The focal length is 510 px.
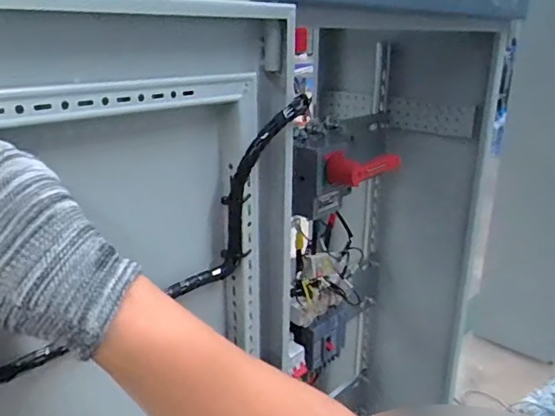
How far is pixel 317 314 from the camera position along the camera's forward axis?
0.843 metres

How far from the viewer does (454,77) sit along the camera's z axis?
80.9 cm

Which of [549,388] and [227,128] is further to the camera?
[549,388]

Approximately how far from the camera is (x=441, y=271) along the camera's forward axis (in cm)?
100.5

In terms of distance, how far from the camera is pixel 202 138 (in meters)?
0.406

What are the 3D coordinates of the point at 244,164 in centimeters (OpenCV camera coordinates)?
(-2.6, -3.4, 39.7)

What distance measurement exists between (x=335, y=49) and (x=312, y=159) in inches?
15.18

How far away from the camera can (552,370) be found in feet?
8.012

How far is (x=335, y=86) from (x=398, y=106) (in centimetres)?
15.4

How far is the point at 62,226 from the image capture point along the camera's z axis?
221 mm

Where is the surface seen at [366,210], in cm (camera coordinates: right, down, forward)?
(18.2, 0.4, 103.9)

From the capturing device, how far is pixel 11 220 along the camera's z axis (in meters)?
0.210

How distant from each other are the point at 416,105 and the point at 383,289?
0.405 metres

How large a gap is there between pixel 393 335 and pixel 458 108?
535 mm

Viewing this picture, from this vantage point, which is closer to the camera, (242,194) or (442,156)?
(242,194)

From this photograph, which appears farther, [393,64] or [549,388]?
[549,388]

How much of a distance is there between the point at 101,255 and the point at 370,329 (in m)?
0.978

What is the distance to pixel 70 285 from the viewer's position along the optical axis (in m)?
0.213

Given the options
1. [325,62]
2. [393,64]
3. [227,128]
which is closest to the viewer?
[227,128]

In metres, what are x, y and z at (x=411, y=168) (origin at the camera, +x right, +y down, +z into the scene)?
(0.246, -0.073, 0.930)

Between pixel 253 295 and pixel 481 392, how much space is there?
7.115ft

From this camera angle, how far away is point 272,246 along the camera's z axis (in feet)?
1.561

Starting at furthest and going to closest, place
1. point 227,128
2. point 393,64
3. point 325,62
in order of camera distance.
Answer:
point 325,62 > point 393,64 > point 227,128
